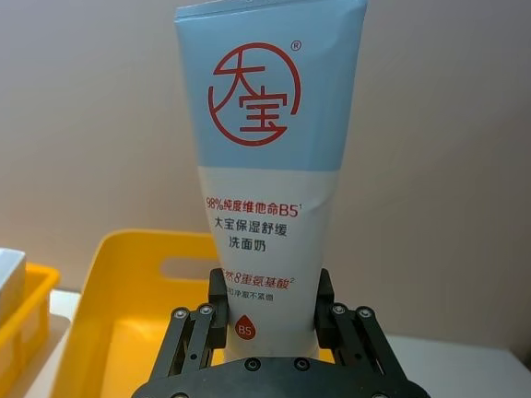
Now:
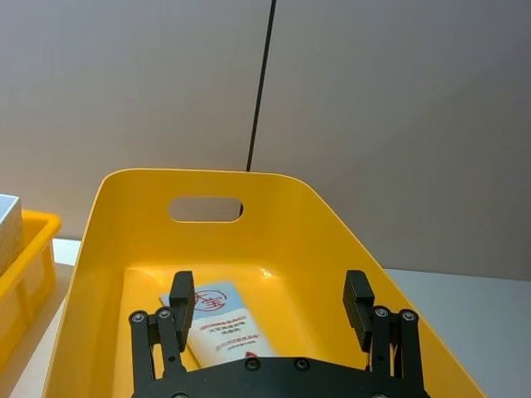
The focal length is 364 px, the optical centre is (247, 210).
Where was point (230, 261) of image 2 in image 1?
hidden
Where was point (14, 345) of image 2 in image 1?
[3, 393]
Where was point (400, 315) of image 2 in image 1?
on the gripper
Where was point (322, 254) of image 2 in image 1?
hidden
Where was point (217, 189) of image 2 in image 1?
[204, 251]
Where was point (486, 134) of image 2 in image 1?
[447, 211]
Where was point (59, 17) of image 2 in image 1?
[78, 101]
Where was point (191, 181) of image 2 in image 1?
[181, 243]
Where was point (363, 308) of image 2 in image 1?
on the gripper
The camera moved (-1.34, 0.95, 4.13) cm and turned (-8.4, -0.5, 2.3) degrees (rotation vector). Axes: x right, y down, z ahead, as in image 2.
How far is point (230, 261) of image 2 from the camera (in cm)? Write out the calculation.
Match in image 1: hidden, so can't triangulate
Depth ≈ 42.1 cm
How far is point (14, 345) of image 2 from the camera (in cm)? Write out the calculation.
Match in image 1: (3, 393)
Lens distortion: small
Corrected for the turn = (3, 393) rotated by (8.4, 0.5, -2.3) degrees = (28, 338)
Parallax in x = 28 - 14 = 14 px
Pixels from centre = 28 - 247 = -219 px
Depth = (focal length × move right - pixels from centre × move ahead) / parallax = (364 × (-1.34) - (-219) × 4.13) / 14 = (-487.76 - (-904.47)) / 14 = 416.71 / 14 = 29.8 cm
